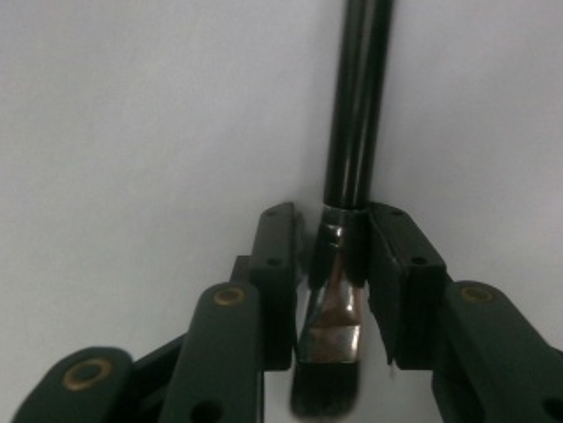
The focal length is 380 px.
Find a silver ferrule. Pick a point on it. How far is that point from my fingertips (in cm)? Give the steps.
Where the fingertips would meet: pixel (330, 233), depth: about 11.2 cm
Silver ferrule: pixel (329, 333), depth: about 8.9 cm
Forward = object depth - fingertip depth = 8.9 - 11.2 = -2.3 cm
Right of the fingertips: about -0.2 cm
Down from the fingertips: about 2.2 cm
Distance = sqrt(forward^2 + right^2 + down^2) = sqrt((-2.3)^2 + (-0.2)^2 + 2.2^2) = 3.2 cm
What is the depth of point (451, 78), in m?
0.098
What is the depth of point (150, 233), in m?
0.106
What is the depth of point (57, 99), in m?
0.098
